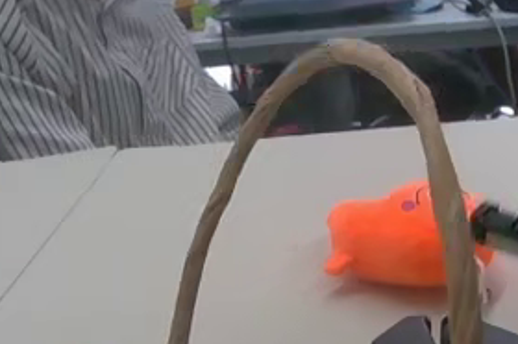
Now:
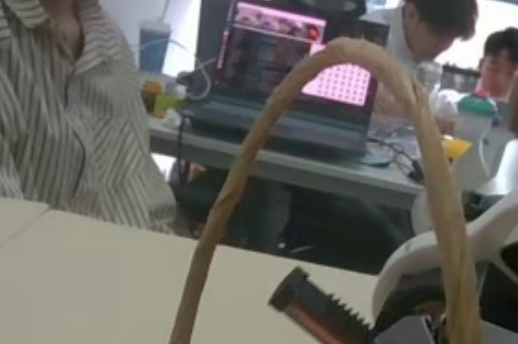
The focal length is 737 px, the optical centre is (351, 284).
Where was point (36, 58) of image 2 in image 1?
[62, 5]
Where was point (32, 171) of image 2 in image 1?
[95, 118]
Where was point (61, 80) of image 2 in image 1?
[93, 20]
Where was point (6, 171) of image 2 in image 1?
[71, 126]
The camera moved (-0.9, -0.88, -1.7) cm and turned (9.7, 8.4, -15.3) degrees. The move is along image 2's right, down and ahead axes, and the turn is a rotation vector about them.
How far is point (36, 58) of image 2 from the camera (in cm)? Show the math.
In image 1: (62, 5)
Lens distortion: small
Without the rotation = (62, 5) rotated by (-9.7, -8.4, 15.3) degrees = (22, 47)
Disparity in x = 22 - 36 = -14 px
Pixels from centre = 22 - 351 = -329 px
Depth = (focal length * move right - pixels from centre * move ahead) / disparity = (737 * (-0.9) - (-329) * (-1.7)) / (-14) = (-663.3 - 559.3) / (-14) = -1222.6 / (-14) = 87.3 cm
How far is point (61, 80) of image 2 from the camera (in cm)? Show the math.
In image 1: (93, 20)
Lens distortion: small
Without the rotation = (93, 20) rotated by (-9.7, -8.4, 15.3) degrees = (48, 70)
Disparity in x = 48 - 61 = -13 px
Pixels from centre = 48 - 351 = -303 px
Depth = (focal length * move right - pixels from centre * move ahead) / disparity = (737 * (-0.9) - (-303) * (-1.7)) / (-13) = (-663.3 - 515.1) / (-13) = -1178.4 / (-13) = 90.6 cm
